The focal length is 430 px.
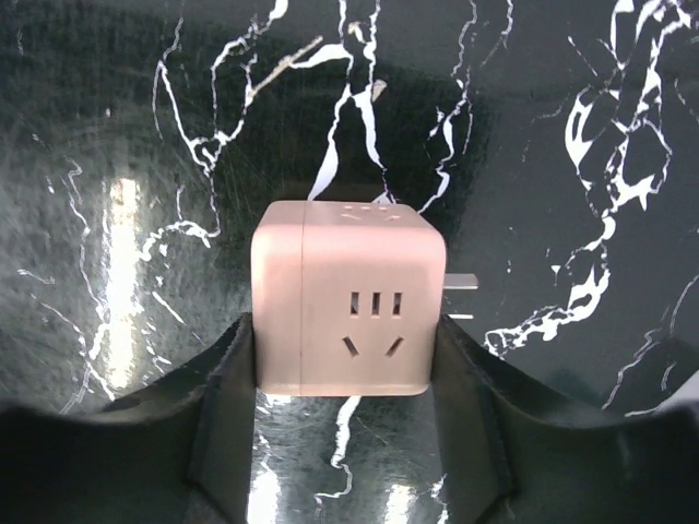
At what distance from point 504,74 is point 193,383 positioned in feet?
0.51

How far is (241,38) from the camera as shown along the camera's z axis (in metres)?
0.15

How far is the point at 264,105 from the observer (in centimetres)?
15.9

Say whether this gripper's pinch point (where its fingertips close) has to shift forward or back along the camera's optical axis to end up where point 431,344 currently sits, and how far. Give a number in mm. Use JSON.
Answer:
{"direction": "back", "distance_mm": 19}

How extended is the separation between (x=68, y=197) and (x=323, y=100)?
105 mm

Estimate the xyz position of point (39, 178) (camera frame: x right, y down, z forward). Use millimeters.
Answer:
(-119, -33, 160)

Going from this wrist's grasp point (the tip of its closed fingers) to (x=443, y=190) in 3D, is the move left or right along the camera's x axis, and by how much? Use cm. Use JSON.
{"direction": "right", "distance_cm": 3.9}

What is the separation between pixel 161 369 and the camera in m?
0.19

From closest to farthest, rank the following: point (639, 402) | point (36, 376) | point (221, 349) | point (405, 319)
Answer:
point (221, 349) < point (405, 319) < point (36, 376) < point (639, 402)

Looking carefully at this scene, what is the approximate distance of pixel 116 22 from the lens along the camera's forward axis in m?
0.15

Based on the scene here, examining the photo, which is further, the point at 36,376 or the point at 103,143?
the point at 36,376

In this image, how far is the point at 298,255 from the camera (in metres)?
0.12

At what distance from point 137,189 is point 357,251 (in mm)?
99

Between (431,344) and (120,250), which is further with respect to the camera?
(120,250)

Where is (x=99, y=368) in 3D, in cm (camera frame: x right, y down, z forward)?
(-11.2, 4.5, 18.7)

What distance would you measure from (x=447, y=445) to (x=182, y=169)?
134 mm

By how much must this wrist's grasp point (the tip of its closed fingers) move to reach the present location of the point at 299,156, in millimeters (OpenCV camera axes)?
(-19, -62, 17)

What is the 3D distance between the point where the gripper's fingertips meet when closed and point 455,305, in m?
0.07

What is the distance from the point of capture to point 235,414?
0.10 meters

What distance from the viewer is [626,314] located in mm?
204

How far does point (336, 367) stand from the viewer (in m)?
0.13

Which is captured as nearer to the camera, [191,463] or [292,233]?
[191,463]

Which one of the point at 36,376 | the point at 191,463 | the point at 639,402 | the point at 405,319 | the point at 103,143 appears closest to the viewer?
the point at 191,463

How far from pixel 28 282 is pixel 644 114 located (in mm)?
261

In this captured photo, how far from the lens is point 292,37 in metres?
0.15

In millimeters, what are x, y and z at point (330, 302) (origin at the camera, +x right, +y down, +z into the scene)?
(-7, 10, 124)

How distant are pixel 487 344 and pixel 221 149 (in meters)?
0.14
